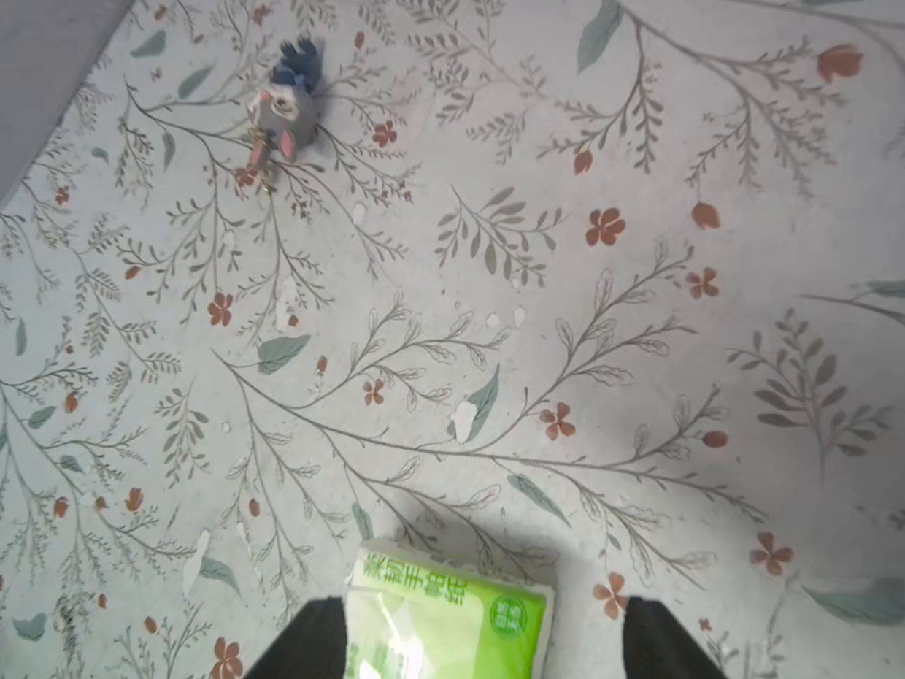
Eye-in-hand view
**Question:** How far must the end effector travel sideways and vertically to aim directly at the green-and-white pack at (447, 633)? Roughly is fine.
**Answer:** left 1 cm, then down 7 cm

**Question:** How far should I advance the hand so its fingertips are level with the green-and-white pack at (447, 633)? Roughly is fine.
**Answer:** 5 cm

